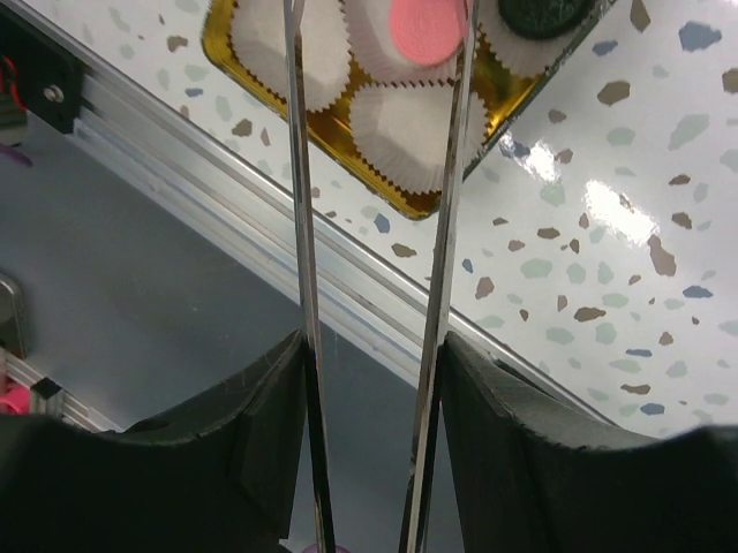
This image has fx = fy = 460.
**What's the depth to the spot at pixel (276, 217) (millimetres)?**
371 millimetres

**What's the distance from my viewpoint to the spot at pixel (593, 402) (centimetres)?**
35.5 centimetres

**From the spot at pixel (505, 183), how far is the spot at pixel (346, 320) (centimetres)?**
18.0 centimetres

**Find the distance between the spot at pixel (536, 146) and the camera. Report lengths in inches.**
10.9 inches

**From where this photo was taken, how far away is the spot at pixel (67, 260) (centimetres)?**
49.6 centimetres

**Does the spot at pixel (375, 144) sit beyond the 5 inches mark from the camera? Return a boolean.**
true

